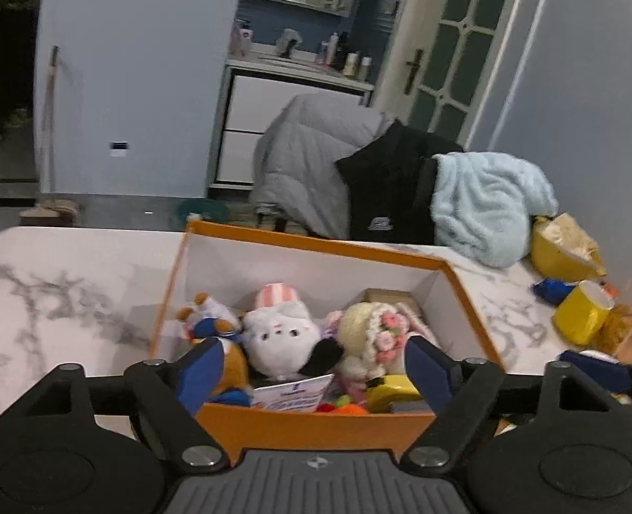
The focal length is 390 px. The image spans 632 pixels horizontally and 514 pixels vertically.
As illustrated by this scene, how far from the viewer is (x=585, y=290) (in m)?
0.512

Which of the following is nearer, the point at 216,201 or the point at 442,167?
the point at 442,167

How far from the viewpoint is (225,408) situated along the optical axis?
0.207 meters

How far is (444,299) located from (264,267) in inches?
7.76

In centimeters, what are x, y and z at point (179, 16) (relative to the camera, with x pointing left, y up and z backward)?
(56.4, 98.4, -129.0)

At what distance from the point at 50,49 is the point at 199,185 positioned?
0.995 m

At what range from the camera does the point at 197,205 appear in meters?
1.765

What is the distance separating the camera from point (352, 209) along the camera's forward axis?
0.893m

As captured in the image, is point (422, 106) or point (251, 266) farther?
point (422, 106)

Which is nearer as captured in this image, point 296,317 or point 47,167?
point 296,317

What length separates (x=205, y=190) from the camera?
1.833 m

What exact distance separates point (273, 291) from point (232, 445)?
0.179m

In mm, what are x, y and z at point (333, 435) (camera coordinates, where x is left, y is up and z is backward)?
(-11, -114, -228)

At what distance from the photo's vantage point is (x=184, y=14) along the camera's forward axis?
129.0cm

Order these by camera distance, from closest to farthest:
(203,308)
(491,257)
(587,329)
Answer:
(203,308)
(587,329)
(491,257)

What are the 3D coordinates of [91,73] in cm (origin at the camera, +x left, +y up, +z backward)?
(95.8, 77.6, -130.0)

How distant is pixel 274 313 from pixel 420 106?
1.587 metres

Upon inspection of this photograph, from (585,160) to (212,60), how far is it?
1.449 m

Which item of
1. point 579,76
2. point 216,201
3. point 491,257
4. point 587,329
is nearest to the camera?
point 587,329

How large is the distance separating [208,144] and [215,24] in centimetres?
56.4

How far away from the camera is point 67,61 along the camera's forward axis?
122.6cm

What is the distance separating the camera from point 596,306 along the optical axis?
48.1cm

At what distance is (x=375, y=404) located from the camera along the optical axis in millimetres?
307
